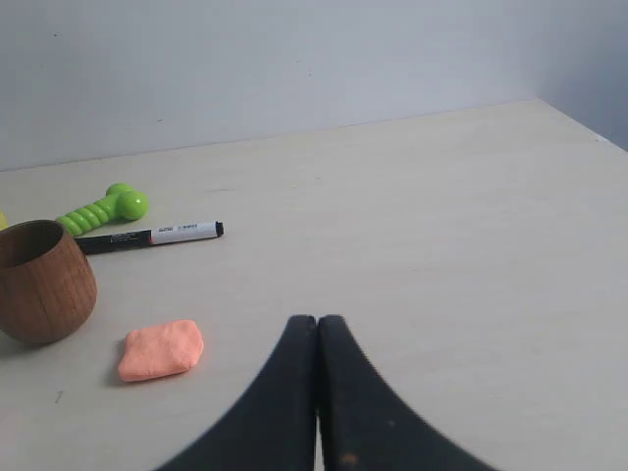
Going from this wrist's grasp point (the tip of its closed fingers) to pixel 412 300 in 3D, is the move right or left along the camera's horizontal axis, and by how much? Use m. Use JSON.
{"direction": "right", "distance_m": 0.078}

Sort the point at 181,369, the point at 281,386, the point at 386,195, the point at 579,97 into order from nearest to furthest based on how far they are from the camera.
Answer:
the point at 281,386
the point at 181,369
the point at 386,195
the point at 579,97

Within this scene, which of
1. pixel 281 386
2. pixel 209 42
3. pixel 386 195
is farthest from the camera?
pixel 209 42

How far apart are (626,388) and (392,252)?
0.20 m

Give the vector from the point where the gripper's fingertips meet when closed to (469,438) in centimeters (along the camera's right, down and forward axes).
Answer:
(9.1, 9.7, 16.7)

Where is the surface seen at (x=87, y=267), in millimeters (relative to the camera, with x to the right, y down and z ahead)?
(-179, 40, 388)

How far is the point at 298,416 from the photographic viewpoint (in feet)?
0.24

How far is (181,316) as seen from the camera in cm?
39.4

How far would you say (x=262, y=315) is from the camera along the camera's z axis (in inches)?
15.25

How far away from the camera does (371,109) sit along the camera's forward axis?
69.2 centimetres

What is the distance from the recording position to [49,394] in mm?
339

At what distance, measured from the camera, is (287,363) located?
9.2 cm

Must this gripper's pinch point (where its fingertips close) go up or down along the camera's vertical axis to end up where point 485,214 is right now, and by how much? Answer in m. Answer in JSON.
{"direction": "up", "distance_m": 0.036}

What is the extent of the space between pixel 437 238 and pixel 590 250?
0.13 m

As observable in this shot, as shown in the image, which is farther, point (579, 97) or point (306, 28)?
point (579, 97)

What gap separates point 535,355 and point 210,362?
227 millimetres

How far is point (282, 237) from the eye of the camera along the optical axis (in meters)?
0.48

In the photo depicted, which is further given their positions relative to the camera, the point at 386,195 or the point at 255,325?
the point at 386,195

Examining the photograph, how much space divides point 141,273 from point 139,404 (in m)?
0.15

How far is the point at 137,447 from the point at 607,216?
1.453 feet

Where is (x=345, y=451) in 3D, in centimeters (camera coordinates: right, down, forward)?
(0.4, 3.1, 6.5)

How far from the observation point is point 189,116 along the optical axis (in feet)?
2.18

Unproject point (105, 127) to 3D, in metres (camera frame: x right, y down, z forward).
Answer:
(-0.280, -0.122, 0.660)

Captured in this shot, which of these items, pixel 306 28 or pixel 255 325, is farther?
pixel 306 28

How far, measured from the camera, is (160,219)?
1.726 ft

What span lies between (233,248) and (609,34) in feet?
1.97

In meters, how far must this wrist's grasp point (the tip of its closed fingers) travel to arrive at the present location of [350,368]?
0.03
